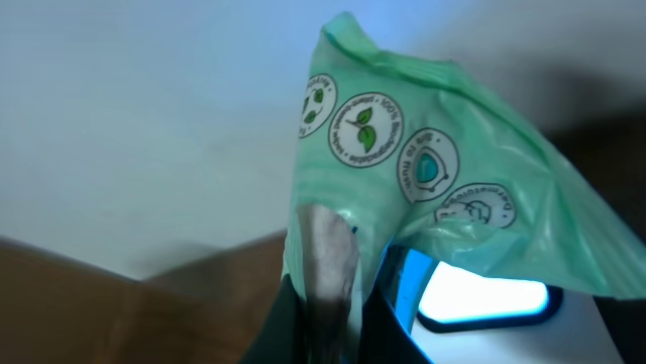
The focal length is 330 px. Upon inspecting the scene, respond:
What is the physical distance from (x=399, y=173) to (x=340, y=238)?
0.83 inches

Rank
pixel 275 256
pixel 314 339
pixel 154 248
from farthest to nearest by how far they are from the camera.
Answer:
pixel 154 248, pixel 275 256, pixel 314 339

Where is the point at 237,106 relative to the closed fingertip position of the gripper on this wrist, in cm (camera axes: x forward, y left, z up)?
(14.3, 6.0, 8.9)

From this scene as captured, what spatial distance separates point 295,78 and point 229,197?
0.172 m

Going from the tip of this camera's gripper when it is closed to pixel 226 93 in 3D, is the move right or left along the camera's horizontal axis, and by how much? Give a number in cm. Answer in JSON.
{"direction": "left", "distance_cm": 6.6}

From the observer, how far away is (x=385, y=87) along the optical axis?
0.270 feet

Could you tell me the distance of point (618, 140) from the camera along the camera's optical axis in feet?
0.720

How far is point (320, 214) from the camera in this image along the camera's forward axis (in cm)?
7.9

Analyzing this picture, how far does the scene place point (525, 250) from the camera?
9.2 centimetres

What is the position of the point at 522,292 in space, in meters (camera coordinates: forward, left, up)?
(0.150, -0.093, -0.052)

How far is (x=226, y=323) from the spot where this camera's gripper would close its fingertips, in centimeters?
39.7

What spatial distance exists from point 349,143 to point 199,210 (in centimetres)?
33.1

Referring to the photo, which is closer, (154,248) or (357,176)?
(357,176)

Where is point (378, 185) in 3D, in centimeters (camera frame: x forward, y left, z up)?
(7.9, -1.4, -0.1)

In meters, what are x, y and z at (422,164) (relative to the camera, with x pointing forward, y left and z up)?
(0.084, -0.026, 0.004)

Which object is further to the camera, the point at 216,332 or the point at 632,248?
the point at 216,332

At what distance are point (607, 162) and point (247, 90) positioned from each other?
24.8 cm

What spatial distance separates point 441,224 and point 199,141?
232 millimetres

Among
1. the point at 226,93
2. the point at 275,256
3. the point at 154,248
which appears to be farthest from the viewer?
the point at 154,248

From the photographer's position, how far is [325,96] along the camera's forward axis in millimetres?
83

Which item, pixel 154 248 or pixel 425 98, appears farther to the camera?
pixel 154 248

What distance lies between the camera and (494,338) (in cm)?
15.3

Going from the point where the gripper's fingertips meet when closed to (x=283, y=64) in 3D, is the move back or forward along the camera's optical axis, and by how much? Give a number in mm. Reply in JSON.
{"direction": "forward", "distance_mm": 113}

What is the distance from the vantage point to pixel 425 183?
8.5 centimetres

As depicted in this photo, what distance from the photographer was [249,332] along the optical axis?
392mm

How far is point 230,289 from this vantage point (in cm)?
47.2
